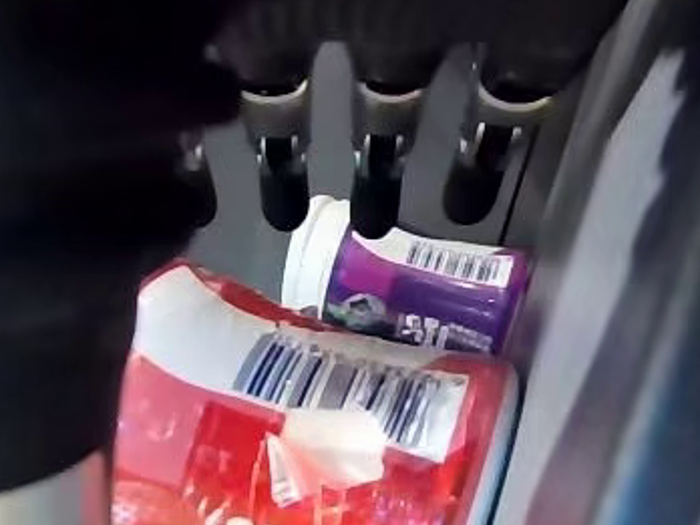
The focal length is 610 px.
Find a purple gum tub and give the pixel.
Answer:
[421, 286]

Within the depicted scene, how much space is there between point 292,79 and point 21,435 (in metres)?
0.096

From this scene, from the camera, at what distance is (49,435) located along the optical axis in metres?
0.059

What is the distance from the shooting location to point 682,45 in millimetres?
91

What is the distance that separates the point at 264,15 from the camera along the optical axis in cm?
7.7

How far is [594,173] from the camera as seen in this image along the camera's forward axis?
135 millimetres

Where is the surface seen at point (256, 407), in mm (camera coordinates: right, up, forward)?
(-22, -35, 141)

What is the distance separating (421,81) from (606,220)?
0.052m

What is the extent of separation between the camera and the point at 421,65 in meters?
0.125

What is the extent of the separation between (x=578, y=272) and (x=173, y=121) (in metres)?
0.088

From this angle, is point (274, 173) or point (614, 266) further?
point (274, 173)

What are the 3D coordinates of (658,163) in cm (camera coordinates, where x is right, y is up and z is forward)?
(4.0, 1.2, 8.6)

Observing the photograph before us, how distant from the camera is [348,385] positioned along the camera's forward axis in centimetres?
14.3

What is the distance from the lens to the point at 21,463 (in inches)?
2.28

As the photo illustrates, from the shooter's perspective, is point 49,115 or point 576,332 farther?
point 576,332

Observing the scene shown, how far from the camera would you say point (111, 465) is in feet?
0.227

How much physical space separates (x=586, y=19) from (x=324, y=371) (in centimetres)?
9.0
